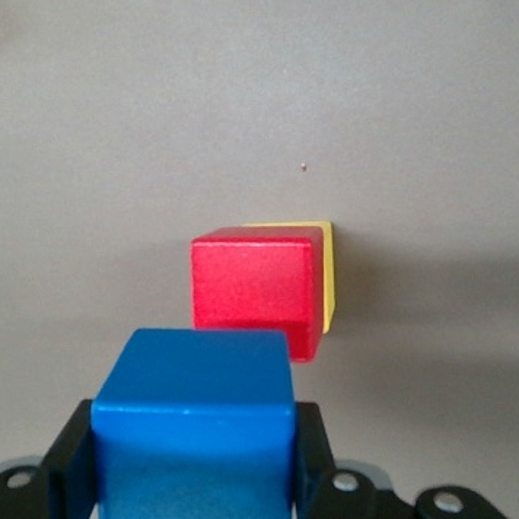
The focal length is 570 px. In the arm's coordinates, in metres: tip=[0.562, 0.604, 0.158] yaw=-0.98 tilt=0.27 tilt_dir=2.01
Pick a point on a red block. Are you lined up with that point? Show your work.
Red block: pixel (257, 276)
Going straight down, the gripper lands at: (202, 433)
Offset right in the picture: about 0.003 m
Offset up in the picture: about 0.037 m
Picture right, in the arm's axes = (cos(yaw), sin(yaw)) = (cos(-0.98), sin(-0.98)) = (0.557, -0.830)
Picture up, in the arm's axes = (-sin(yaw), cos(yaw)) = (0.830, 0.557)
Move = offset right * picture right + offset up * picture up = 0.003 * (0.557, -0.830) + 0.037 * (0.830, 0.557) = (0.032, 0.018) m
Target = tip + move = (0.562, 0.604) + (0.032, 0.018) = (0.594, 0.622) m
Distance to move = sqrt(0.032^2 + 0.018^2) = 0.037 m
Lined up (within 0.02 m)? 0.037 >= 0.02, so no
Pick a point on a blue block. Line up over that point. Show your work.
Blue block: pixel (193, 414)
Going straight down, the gripper lands at: (202, 433)
Offset right in the picture: about 0.006 m
Offset up in the picture: about 0.016 m
Picture right, in the arm's axes = (cos(yaw), sin(yaw)) = (cos(-0.98), sin(-0.98)) = (0.557, -0.830)
Picture up, in the arm's axes = (-sin(yaw), cos(yaw)) = (0.830, 0.557)
Move = offset right * picture right + offset up * picture up = 0.006 * (0.557, -0.830) + 0.016 * (0.830, 0.557) = (0.017, 0.004) m
Target = tip + move = (0.562, 0.604) + (0.017, 0.004) = (0.579, 0.608) m
Distance to move = sqrt(0.017^2 + 0.004^2) = 0.017 m
Lined up before the move (within 0.02 m)? 0.017 < 0.02, so yes
